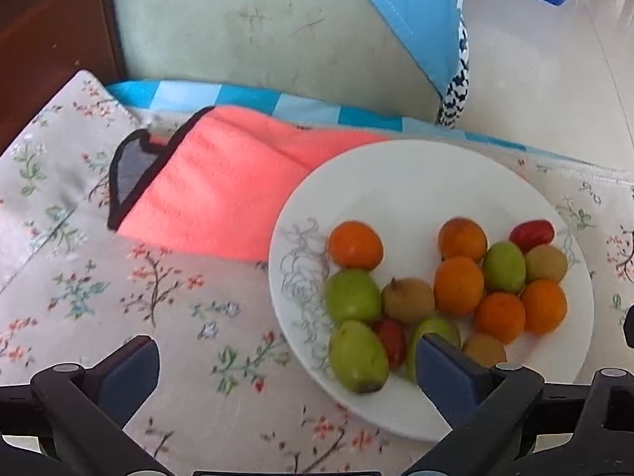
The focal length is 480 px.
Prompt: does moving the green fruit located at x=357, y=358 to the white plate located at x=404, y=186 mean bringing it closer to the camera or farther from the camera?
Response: farther

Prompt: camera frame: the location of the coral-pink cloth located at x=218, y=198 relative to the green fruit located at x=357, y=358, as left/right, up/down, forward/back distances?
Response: left by 77 mm, up by 79 mm, forward by 85 mm

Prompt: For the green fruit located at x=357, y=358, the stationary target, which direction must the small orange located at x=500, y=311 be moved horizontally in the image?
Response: left

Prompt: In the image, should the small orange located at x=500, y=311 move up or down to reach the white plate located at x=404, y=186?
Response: up

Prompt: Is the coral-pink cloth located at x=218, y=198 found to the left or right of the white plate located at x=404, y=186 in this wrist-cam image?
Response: left

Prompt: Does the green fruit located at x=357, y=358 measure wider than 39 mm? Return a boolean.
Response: false

